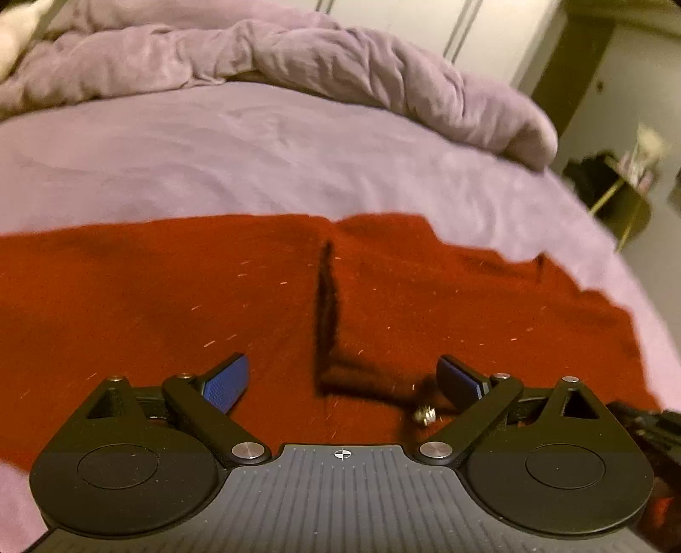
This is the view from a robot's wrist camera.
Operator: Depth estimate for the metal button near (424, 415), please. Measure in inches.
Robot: 6 inches.
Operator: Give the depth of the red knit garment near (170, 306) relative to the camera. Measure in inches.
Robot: 6 inches.
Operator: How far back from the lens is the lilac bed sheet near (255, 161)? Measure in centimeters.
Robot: 33 centimeters.
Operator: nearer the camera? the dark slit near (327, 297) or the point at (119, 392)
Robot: The point at (119, 392).
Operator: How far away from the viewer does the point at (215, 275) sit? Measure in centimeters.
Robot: 18 centimeters.
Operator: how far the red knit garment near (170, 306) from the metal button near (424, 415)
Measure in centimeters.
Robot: 15 centimeters.
